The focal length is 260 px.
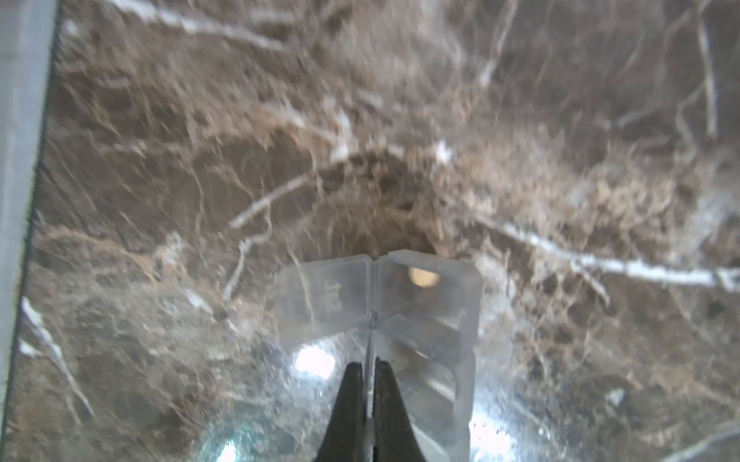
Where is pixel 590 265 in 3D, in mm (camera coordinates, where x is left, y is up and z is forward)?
(-100, -14, 115)

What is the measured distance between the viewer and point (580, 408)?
0.413ft

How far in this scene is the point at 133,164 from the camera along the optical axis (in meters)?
0.118

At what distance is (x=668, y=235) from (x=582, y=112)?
63 mm

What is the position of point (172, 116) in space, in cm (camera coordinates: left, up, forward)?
(8.5, 4.7, 11.4)

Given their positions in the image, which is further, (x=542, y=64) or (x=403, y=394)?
(x=403, y=394)

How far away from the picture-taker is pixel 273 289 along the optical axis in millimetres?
124

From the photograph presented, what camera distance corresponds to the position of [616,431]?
5.00 inches

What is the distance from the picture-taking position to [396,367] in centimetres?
13.5

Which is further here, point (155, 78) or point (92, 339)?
point (92, 339)

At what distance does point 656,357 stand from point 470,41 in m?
0.158

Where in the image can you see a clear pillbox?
(424, 320)

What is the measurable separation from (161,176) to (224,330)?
0.074 m

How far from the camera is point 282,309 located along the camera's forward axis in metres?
0.126

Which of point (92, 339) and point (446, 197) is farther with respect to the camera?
point (92, 339)

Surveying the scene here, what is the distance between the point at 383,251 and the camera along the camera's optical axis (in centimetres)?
11.9

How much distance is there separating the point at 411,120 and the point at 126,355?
17.9 centimetres

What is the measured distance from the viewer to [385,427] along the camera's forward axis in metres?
0.065
